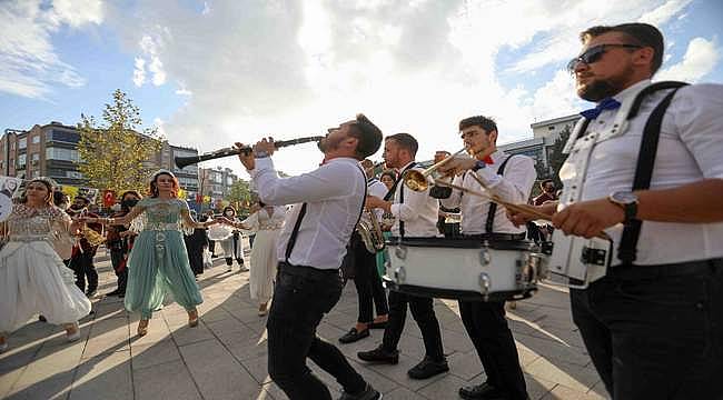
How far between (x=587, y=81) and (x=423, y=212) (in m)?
1.90

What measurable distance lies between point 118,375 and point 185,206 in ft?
8.20

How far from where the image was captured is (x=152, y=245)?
16.7 feet

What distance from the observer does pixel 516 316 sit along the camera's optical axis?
5.16 meters

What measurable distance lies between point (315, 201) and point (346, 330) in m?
3.08

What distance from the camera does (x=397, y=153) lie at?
354cm

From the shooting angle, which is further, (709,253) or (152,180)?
(152,180)

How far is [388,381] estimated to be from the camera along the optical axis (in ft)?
10.5

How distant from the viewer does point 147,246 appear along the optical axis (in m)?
5.07

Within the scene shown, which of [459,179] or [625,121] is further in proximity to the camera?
[459,179]

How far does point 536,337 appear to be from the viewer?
13.9ft

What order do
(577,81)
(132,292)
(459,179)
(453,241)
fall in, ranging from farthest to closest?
1. (132,292)
2. (459,179)
3. (453,241)
4. (577,81)

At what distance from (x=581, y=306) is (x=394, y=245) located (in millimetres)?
1066

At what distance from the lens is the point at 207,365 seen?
3.77 metres

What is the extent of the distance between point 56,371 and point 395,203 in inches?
158

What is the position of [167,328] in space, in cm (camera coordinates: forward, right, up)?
(511, -279, -185)

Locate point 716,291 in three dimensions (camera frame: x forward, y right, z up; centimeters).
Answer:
(121, 122, -31)

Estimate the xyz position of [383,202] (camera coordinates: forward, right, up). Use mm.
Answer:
(3391, 207, -27)

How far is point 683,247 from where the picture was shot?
1235 millimetres

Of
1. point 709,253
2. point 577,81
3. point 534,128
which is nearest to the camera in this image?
point 709,253

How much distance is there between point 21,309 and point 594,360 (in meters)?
6.12

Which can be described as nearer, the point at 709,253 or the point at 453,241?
the point at 709,253

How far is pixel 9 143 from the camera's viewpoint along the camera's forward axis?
197 ft
